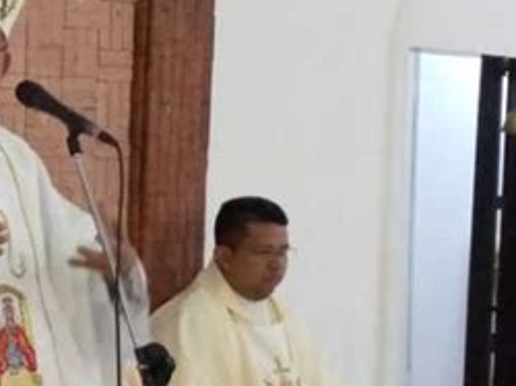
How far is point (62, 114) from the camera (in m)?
2.863
